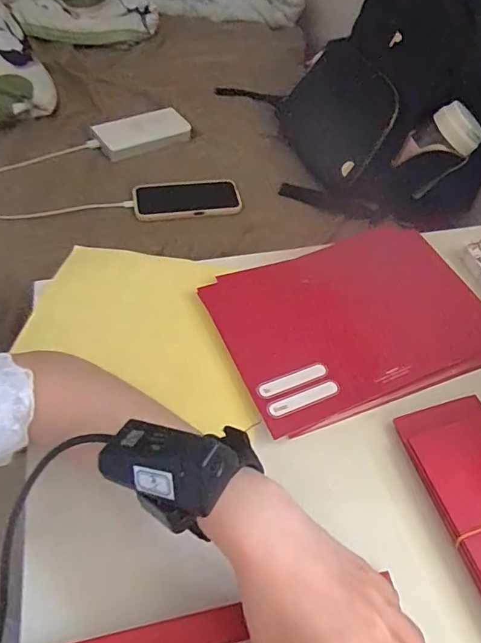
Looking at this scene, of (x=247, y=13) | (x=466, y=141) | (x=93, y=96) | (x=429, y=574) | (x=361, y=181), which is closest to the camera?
(x=429, y=574)

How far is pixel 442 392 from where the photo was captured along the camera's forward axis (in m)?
0.442

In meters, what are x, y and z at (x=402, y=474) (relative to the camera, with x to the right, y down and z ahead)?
(0.128, 0.117, 0.374)

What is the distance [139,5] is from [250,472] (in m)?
1.236

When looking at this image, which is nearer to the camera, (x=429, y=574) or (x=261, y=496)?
(x=261, y=496)

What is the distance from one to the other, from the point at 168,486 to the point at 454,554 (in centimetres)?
22.7

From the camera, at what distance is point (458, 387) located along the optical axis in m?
0.446

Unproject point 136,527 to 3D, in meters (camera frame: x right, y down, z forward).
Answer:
(-0.069, 0.140, 0.351)

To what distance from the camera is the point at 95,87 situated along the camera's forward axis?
38.19 inches

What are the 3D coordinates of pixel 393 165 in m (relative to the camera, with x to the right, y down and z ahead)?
(0.251, -0.255, 0.743)

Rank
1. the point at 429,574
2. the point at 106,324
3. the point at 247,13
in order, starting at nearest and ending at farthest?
1. the point at 429,574
2. the point at 106,324
3. the point at 247,13

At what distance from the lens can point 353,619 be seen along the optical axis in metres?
0.251

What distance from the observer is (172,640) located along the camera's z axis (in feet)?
0.982

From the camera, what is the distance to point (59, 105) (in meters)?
0.872

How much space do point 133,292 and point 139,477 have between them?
0.274 meters

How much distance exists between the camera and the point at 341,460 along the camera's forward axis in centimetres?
38.5

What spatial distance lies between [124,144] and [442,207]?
23.56 inches

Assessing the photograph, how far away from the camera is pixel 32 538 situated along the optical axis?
1.130 ft

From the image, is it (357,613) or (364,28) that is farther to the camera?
(364,28)

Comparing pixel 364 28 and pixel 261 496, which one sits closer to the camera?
pixel 261 496

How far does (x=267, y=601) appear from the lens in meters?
0.256

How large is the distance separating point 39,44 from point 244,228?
28.93 inches

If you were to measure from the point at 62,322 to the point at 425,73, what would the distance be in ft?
2.273
